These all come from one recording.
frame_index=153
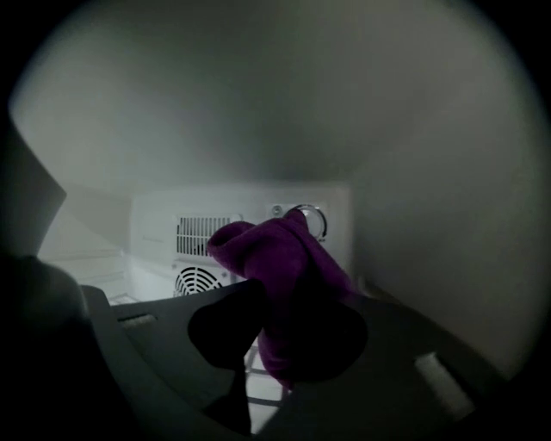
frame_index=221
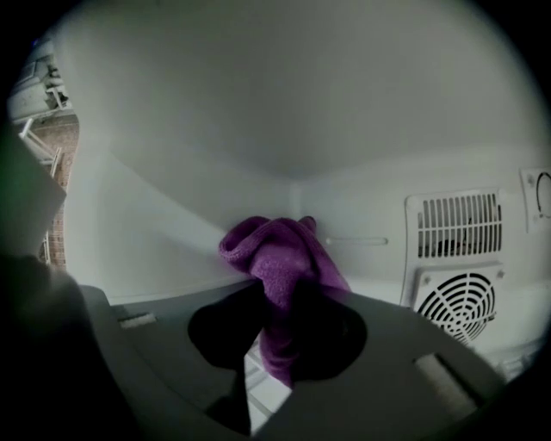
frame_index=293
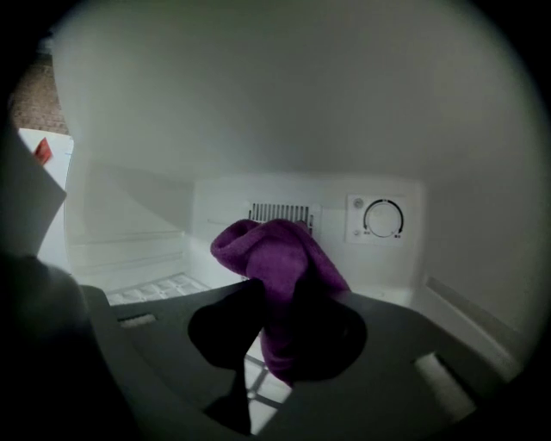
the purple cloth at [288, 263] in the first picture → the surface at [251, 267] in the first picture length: 2.8 centimetres
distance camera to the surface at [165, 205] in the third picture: 16.9 centimetres
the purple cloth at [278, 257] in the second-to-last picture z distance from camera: 8.6 centimetres
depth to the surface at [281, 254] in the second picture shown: 8.8 centimetres
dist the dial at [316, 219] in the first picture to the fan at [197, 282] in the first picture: 14.5 centimetres
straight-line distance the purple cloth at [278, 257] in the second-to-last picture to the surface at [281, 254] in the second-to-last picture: 0.3 centimetres
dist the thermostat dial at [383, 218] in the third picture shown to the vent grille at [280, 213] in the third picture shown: 10.7 centimetres
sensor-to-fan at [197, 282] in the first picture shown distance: 12.4 centimetres
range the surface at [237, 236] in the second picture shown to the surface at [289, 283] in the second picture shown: 5.6 centimetres
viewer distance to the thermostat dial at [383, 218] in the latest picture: 10.2 centimetres
